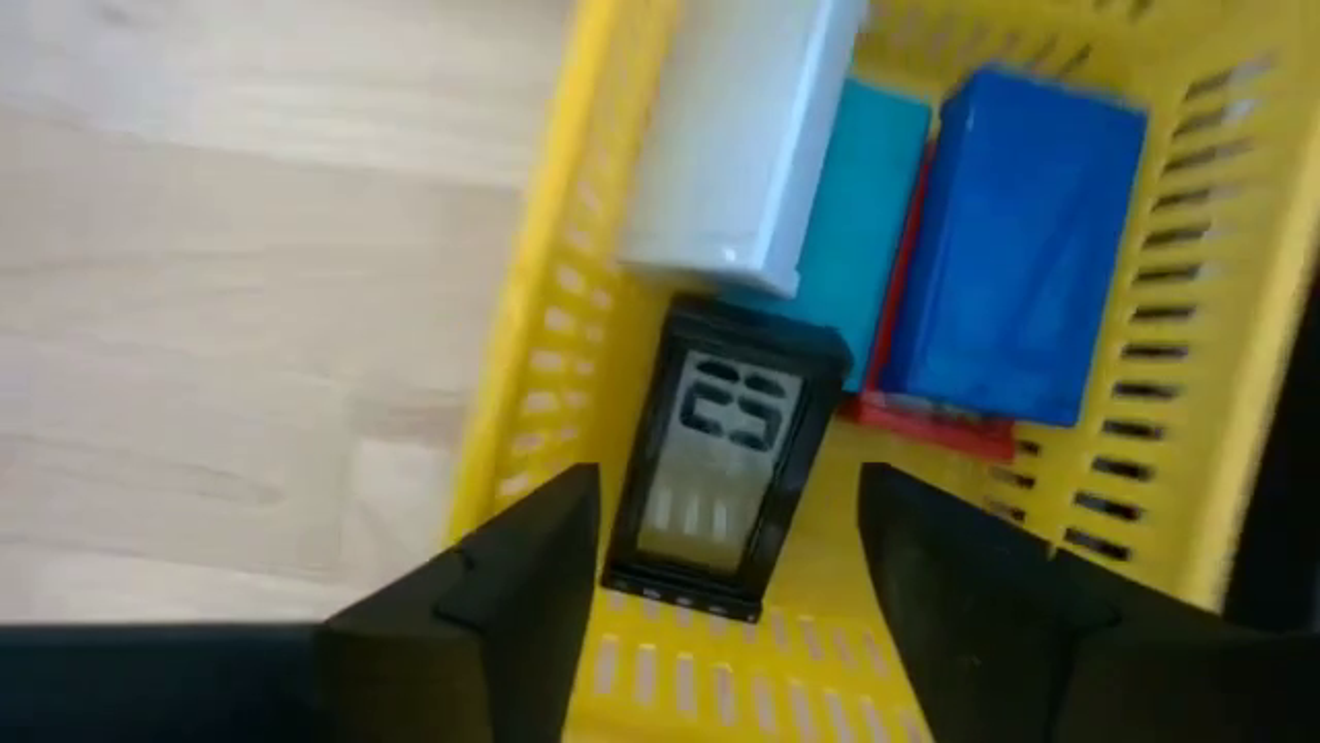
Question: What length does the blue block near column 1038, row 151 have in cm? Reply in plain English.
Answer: The length of the blue block near column 1038, row 151 is about 6.0 centimetres.

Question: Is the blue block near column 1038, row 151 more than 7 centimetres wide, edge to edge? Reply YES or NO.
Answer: NO

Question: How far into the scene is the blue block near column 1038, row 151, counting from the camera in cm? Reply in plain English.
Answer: The distance between the camera and the blue block near column 1038, row 151 comes out to 12.3 centimetres.

